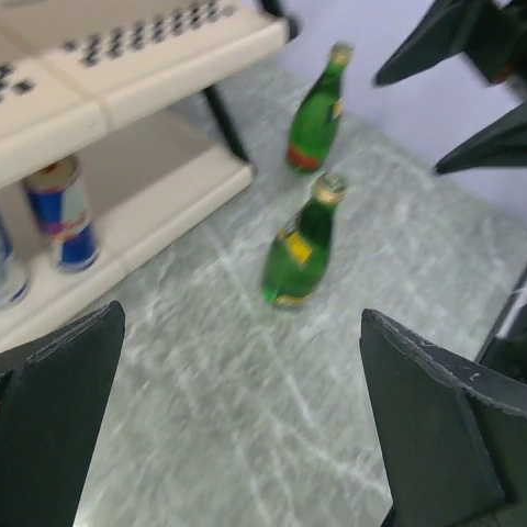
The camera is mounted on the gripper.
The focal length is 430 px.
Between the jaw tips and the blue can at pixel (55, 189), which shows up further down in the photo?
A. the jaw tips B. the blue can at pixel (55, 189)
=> A.
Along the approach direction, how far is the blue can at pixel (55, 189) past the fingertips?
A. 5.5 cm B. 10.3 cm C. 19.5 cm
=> C.
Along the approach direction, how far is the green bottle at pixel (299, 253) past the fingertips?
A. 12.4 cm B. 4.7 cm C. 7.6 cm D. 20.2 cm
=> D.
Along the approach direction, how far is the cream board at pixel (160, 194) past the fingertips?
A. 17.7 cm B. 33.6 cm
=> B.
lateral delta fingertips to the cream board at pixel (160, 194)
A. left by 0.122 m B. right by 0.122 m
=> A.
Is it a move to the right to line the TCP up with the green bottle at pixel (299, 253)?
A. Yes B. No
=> A.
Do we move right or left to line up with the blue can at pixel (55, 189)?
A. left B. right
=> A.
